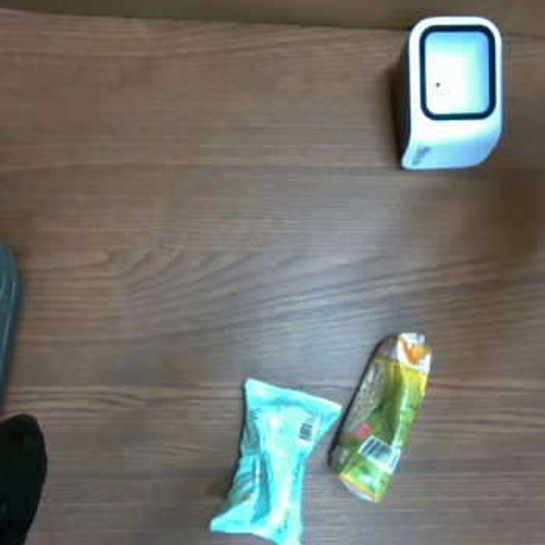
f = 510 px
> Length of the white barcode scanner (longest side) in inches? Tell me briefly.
It comes to about 5.4 inches.
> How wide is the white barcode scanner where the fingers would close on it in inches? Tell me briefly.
I'd put it at 3.9 inches.
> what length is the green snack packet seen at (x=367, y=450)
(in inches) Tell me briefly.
5.3 inches or so.
